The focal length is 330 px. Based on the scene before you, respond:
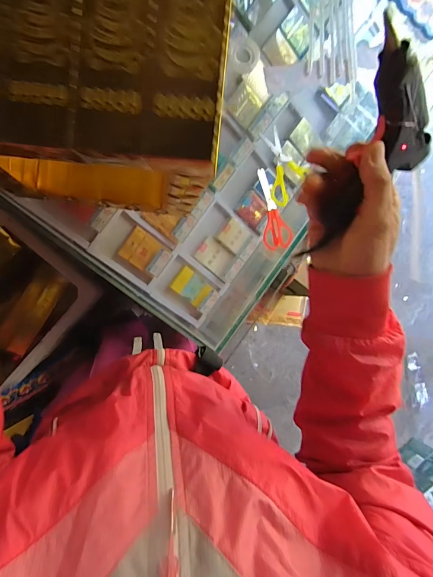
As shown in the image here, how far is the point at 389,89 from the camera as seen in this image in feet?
0.818

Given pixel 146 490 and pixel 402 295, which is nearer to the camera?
pixel 146 490

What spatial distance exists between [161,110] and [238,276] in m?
0.550

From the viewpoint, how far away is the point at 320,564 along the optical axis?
207 mm

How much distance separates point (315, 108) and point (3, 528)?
833 millimetres

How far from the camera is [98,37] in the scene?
18.4 centimetres

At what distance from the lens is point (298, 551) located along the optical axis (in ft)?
0.683

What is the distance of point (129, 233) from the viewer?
2.046 ft

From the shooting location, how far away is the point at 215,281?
720 millimetres

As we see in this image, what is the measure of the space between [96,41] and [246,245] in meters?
0.554

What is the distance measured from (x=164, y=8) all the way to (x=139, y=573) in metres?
0.310

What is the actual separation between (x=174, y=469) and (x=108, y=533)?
57 mm

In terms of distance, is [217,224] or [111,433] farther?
[217,224]

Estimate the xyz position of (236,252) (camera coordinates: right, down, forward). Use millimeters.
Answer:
(39, -76, 718)

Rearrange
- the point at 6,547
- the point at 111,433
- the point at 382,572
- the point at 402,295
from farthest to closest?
1. the point at 402,295
2. the point at 111,433
3. the point at 382,572
4. the point at 6,547

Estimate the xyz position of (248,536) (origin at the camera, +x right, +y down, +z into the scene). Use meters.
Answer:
(0.018, 0.149, 0.203)

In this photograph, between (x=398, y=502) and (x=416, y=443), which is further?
(x=416, y=443)

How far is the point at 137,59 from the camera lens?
0.187 metres

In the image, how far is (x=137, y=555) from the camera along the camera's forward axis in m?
0.183

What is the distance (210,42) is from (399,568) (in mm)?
316

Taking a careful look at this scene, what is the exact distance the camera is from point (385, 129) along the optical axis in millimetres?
267

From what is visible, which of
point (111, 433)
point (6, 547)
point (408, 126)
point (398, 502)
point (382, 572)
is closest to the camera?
point (6, 547)

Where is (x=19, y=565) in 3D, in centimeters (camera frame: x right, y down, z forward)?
(-10.5, 14.7, 17.0)
